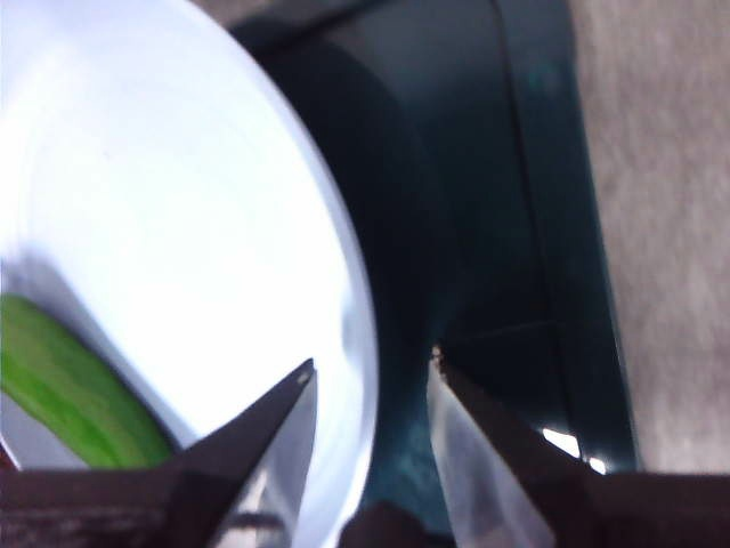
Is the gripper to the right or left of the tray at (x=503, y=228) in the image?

left

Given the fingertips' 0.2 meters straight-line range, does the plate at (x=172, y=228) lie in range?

yes

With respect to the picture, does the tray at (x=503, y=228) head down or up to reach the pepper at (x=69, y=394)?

down

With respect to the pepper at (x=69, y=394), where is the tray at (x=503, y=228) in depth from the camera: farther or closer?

closer

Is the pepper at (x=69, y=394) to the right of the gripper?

no

